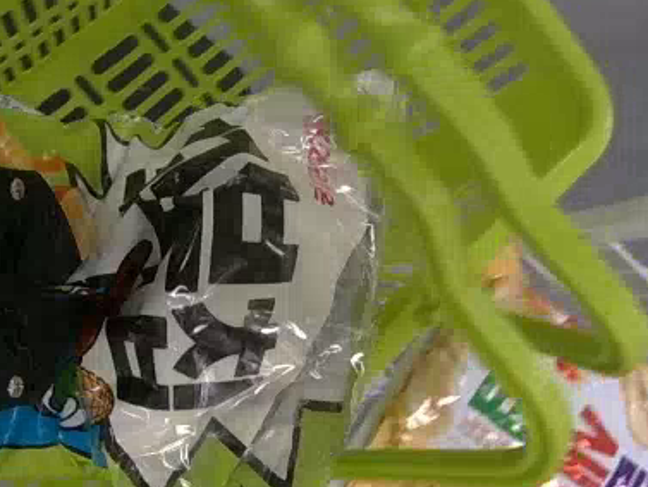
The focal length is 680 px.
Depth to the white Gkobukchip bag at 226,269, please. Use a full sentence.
The depth at the white Gkobukchip bag at 226,269 is 18.2 cm.
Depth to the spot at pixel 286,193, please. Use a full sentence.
The depth at the spot at pixel 286,193 is 19.5 cm.
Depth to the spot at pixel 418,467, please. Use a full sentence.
The depth at the spot at pixel 418,467 is 18.2 cm.
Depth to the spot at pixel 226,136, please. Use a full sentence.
The depth at the spot at pixel 226,136 is 21.1 cm.
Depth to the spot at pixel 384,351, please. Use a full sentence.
The depth at the spot at pixel 384,351 is 27.0 cm.
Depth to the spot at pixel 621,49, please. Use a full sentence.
The depth at the spot at pixel 621,49 is 139.5 cm.
